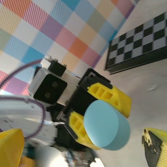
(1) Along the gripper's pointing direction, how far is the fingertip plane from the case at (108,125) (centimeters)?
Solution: The case at (108,125): 3.2 cm.
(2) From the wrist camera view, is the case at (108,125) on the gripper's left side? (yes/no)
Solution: no
